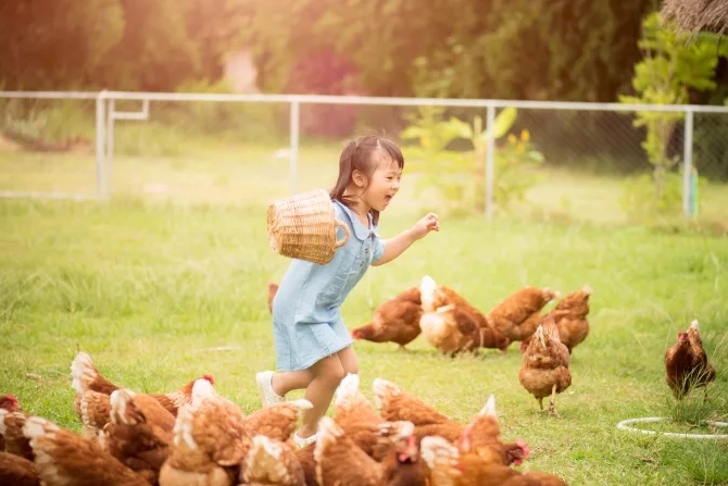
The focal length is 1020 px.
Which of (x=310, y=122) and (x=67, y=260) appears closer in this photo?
(x=67, y=260)

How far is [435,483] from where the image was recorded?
3.96m

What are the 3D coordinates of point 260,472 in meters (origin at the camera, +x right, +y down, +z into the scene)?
(-0.40, 0.88, 3.89)

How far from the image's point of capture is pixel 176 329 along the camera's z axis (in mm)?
8277

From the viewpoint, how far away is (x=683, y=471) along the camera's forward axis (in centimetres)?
500

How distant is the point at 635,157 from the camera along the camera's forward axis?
2470 centimetres

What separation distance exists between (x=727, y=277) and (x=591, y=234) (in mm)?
3523

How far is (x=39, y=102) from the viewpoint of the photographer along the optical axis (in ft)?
65.2

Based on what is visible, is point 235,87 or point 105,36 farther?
point 235,87

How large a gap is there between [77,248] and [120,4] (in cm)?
1913

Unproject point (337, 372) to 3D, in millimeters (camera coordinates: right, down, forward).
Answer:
(-137, 664, 5224)

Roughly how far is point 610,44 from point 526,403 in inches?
760

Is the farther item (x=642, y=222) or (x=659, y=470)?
(x=642, y=222)

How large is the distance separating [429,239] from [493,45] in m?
14.9

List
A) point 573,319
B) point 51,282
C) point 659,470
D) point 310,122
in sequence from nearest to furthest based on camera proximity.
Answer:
1. point 659,470
2. point 573,319
3. point 51,282
4. point 310,122

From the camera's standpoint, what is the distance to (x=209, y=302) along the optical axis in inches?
354

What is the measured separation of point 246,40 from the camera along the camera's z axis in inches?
1414

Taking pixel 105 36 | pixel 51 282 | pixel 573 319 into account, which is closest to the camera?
pixel 573 319

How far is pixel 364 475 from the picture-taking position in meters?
3.93

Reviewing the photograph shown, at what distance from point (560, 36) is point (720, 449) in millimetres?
21352

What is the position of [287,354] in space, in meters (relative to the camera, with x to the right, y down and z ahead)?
(-0.40, 0.58, 5.26)

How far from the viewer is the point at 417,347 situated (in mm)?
8486

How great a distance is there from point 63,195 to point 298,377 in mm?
11052
